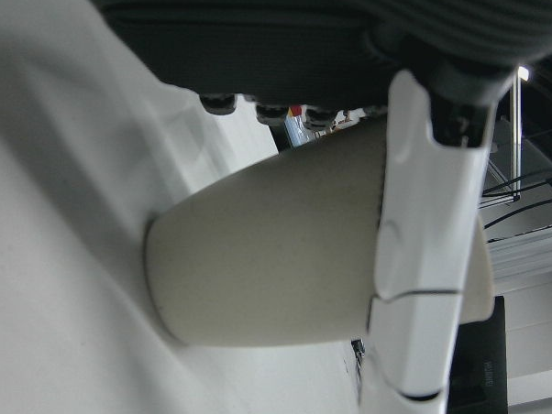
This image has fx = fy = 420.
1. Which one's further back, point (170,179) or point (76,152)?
point (170,179)
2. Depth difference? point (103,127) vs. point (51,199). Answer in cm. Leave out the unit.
3.4
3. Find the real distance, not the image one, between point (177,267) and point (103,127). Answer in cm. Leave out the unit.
5.7
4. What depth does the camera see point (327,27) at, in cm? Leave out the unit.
7.6
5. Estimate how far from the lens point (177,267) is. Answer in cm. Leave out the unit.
13.3
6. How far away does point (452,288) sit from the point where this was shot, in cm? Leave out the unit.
8.9
